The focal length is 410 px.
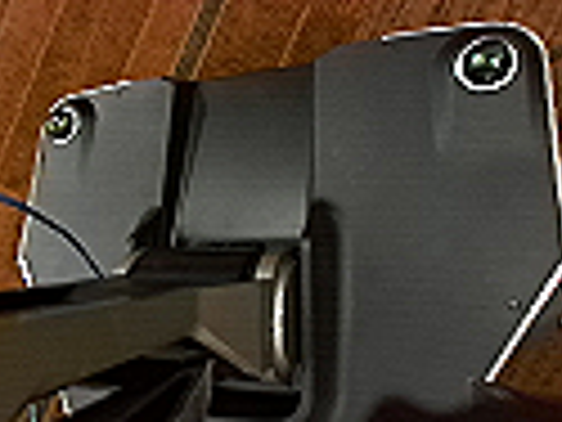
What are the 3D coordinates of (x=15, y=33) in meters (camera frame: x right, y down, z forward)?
(-0.682, -0.458, 1.037)

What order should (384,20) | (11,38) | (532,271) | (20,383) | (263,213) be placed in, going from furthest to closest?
(11,38) > (384,20) > (263,213) > (532,271) > (20,383)

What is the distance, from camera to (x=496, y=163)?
1.276 feet

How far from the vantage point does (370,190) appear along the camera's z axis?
1.380 ft

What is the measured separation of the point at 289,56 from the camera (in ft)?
2.50

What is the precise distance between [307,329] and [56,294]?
0.22 m

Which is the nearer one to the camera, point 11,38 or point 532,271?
point 532,271

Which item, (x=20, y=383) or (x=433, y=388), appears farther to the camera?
(x=433, y=388)

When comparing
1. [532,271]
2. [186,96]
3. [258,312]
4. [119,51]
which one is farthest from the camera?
[119,51]

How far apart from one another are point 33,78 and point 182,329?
102.7cm

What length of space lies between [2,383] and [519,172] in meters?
0.41

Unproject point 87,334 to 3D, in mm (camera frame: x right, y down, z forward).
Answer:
(-86, 55, 180)

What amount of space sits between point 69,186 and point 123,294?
1.283ft

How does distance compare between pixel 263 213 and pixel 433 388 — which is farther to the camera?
pixel 263 213

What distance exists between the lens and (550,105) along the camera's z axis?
0.38 metres

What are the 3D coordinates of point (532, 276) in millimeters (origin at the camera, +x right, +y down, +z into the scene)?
(227, 59, 367)

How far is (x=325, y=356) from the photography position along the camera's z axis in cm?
40.0

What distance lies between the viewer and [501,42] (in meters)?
0.39

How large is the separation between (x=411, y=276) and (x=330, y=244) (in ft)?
0.28

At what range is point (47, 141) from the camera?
57.6 cm

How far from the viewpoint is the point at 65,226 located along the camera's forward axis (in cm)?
54.0

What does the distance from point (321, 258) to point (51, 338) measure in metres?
0.29

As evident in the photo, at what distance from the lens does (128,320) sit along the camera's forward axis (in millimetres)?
200
